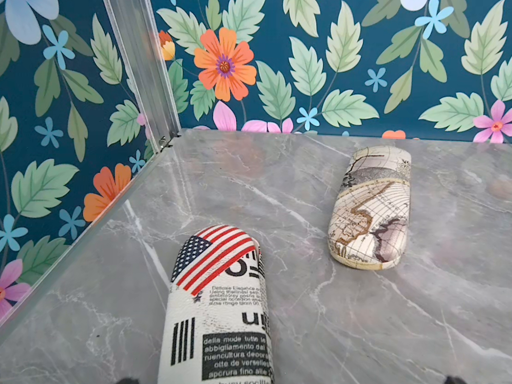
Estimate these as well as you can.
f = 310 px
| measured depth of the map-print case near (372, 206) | 24.3 cm |
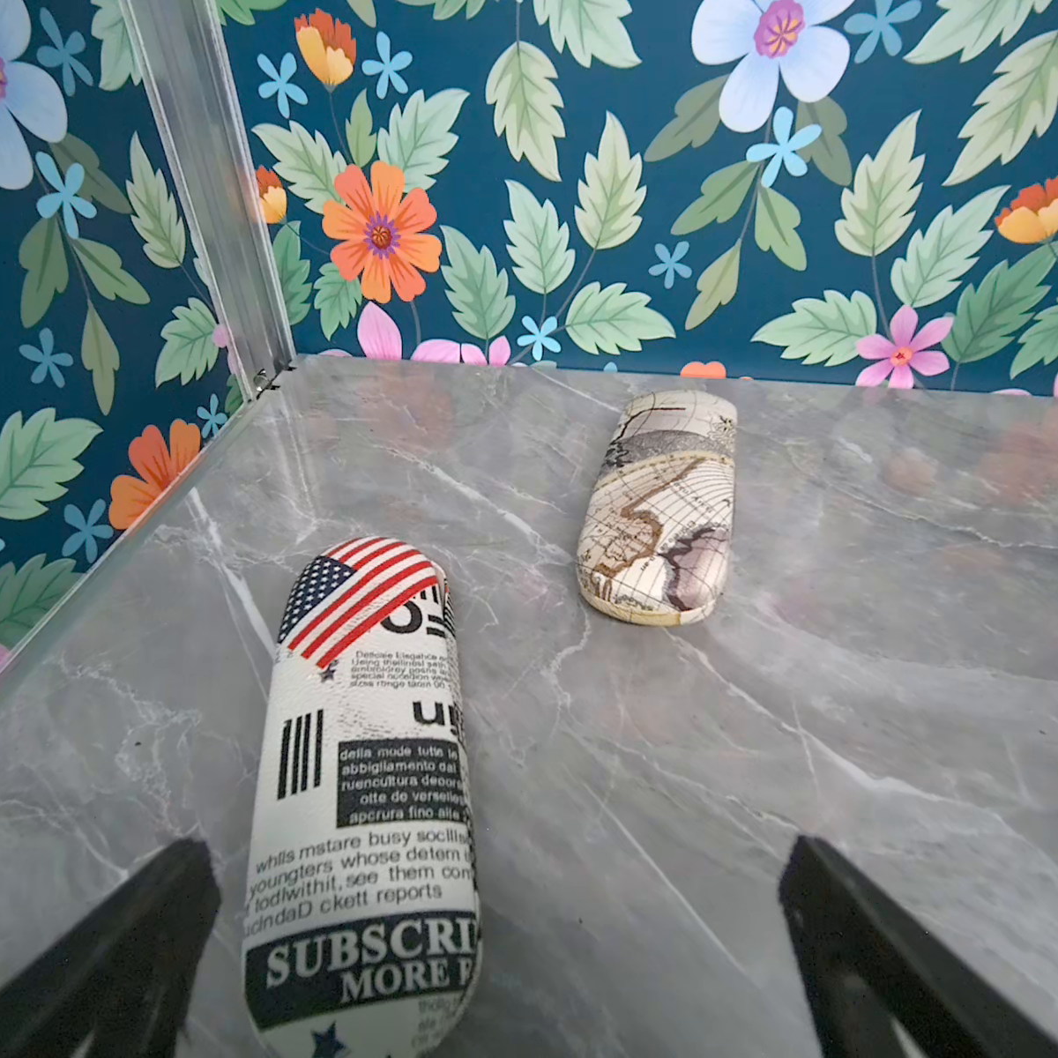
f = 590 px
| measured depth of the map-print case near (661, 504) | 24.2 cm |
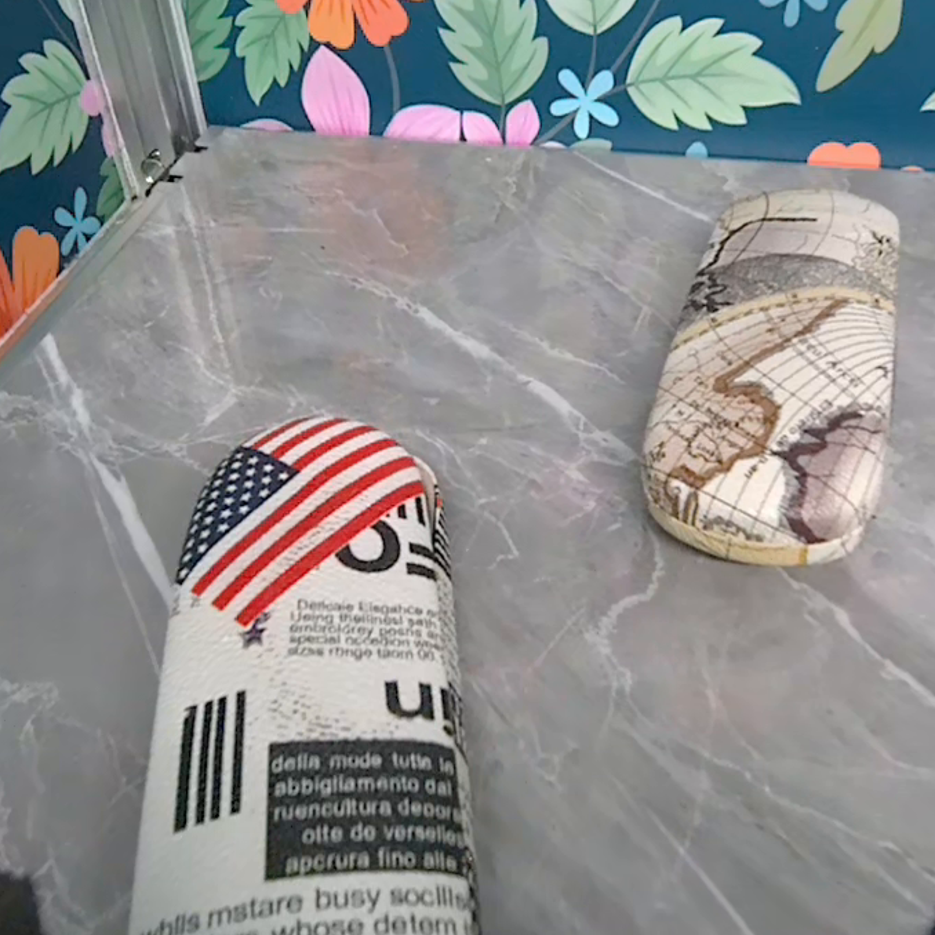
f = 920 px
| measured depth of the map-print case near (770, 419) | 23.5 cm |
